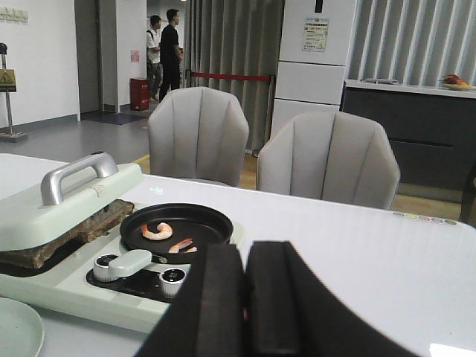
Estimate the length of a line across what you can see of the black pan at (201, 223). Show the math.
Physical size ≈ 15.7 cm
Edge pixels: (120, 233), (231, 233)
Apparent size = 231 - 120 = 111 px
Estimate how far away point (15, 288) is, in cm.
43.5
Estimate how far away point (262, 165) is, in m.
1.304
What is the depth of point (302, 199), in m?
0.903
